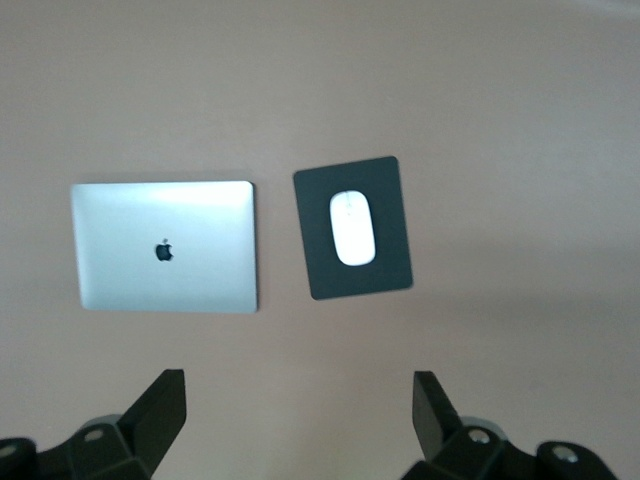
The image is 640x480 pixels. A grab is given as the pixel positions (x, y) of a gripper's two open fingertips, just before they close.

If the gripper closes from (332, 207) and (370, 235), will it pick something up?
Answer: No

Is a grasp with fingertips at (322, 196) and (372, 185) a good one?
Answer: No

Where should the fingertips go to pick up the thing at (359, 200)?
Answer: [[327, 231], [377, 224]]

